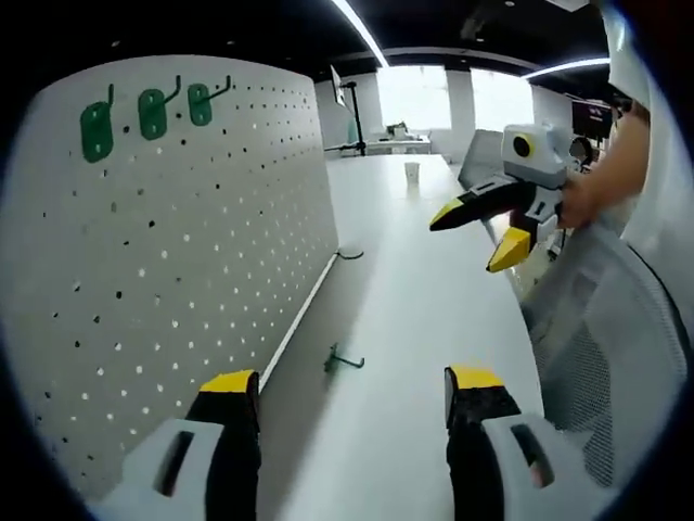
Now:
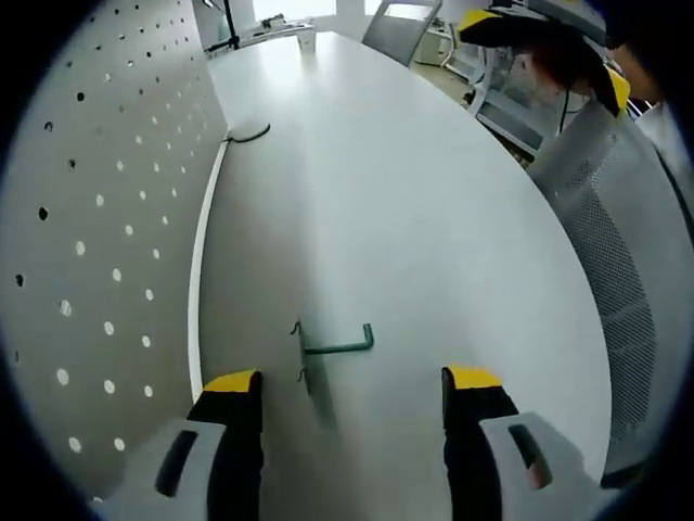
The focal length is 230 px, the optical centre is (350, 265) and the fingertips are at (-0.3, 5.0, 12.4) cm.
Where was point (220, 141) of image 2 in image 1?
[332, 253]
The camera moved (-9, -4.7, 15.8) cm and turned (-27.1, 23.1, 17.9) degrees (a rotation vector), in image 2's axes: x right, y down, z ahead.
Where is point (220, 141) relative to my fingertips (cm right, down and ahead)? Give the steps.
Match in image 1: (332, 253)
Lens distortion: too large to triangulate
Estimated depth ≈ 21.0 cm
Right of the camera ≈ -15.2 cm
Down from the camera ≈ -14.5 cm
Offset = (right, down, depth) − fingertips = (-15.2, -14.5, 21.0) − (-0.3, 5.0, 12.4) = (-14.9, -19.5, 8.6) cm
Between the fingers? no
